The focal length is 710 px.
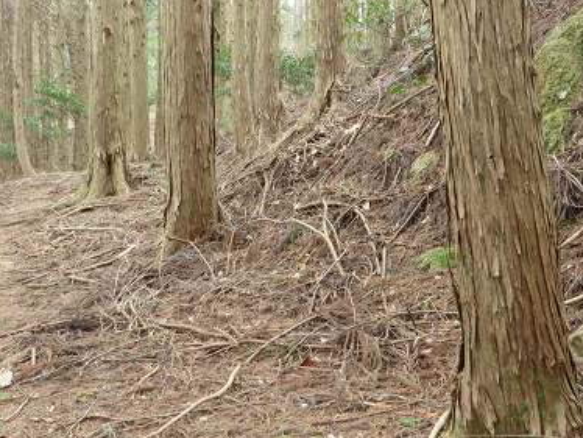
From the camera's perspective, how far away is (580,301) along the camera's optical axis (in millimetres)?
4460

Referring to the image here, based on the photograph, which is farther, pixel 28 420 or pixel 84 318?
pixel 84 318

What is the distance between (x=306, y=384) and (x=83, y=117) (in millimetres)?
17454

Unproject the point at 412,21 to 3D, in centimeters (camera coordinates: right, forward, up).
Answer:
(203, 1232, 330)

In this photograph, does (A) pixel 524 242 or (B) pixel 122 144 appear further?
(B) pixel 122 144

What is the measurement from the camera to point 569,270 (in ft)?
15.6

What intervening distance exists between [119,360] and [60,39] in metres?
22.4

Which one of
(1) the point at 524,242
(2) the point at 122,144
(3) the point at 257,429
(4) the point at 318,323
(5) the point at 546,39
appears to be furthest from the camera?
(2) the point at 122,144

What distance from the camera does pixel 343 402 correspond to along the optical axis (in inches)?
152

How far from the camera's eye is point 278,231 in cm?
648

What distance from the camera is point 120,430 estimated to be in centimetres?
383

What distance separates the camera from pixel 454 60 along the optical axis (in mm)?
2871

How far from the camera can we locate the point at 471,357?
9.66ft

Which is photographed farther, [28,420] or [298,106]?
[298,106]

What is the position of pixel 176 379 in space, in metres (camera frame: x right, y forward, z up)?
(-0.72, 4.39, -1.00)

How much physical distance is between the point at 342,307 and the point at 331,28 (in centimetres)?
515

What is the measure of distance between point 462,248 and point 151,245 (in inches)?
173

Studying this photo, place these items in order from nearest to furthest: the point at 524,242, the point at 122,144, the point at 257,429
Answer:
the point at 524,242, the point at 257,429, the point at 122,144

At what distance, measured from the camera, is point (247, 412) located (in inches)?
154

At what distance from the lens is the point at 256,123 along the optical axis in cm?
1141

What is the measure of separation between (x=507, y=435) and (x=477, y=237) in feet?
2.73

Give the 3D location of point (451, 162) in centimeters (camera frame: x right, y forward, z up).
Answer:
(65, 292, 22)

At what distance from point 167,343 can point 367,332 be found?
1.40m
